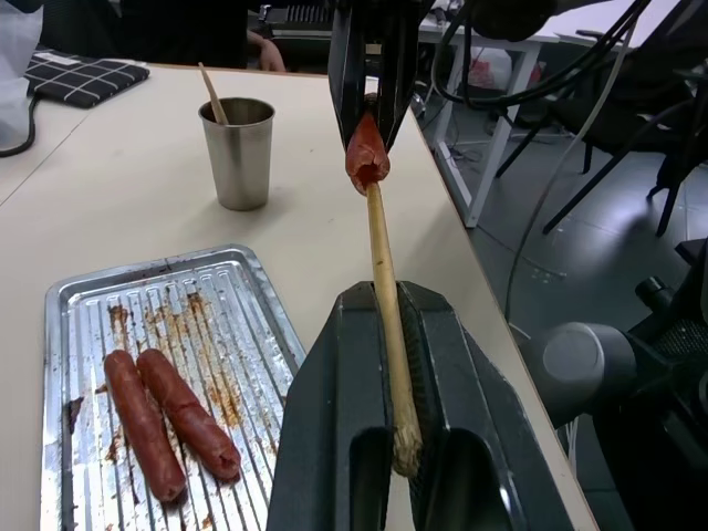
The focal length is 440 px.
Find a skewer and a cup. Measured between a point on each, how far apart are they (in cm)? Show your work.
Skewer: at (384, 290), depth: about 8.9 cm
Cup: at (238, 153), depth: about 36.6 cm
Difference in the image plane: about 14.2 cm
Depth difference = 36.6 - 8.9 = 27.7 cm
Distance = sqrt(difference in the image plane^2 + depth difference^2) = sqrt(14.2^2 + 27.7^2) = 31.1 cm
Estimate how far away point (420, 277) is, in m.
0.352
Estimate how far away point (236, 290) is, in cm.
31.4
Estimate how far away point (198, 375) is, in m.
0.256
